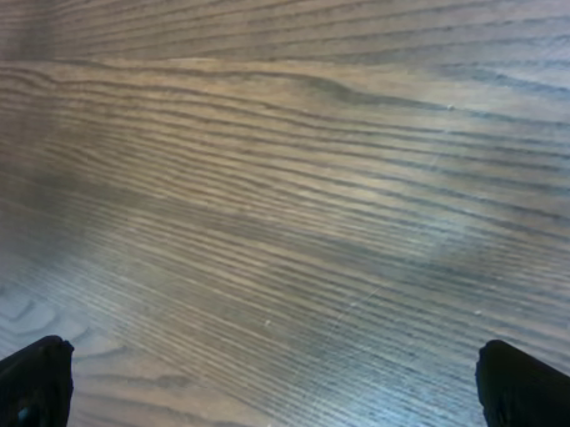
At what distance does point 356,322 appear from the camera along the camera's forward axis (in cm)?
16.9

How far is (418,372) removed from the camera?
0.159m

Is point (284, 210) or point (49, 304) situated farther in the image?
point (49, 304)

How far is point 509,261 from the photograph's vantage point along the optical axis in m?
0.142

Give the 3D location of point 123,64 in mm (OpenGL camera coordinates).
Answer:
(-91, 84, -227)

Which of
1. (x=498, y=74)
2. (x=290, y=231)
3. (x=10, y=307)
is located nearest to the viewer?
(x=498, y=74)

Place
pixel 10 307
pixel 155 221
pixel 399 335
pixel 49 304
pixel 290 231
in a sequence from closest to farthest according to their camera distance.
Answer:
pixel 399 335 → pixel 290 231 → pixel 155 221 → pixel 49 304 → pixel 10 307

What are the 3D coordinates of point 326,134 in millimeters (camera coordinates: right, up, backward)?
(18, 34, -172)

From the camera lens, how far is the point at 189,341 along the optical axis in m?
0.213

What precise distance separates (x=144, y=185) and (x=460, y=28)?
0.555 feet

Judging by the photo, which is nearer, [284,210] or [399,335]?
[399,335]

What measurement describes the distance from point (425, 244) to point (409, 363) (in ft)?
0.158

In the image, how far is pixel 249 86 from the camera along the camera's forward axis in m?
0.188

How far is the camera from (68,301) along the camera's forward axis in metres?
0.260

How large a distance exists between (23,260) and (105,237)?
9.0 centimetres

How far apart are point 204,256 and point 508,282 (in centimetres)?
13.5

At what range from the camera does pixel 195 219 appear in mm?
207

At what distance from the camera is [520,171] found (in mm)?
139

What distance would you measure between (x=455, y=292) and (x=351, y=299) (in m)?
0.041

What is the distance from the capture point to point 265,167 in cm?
18.6

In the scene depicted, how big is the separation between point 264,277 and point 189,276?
46mm

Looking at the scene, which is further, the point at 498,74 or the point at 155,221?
the point at 155,221

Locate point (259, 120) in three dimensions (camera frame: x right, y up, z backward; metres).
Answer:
(-0.012, 0.043, -0.187)
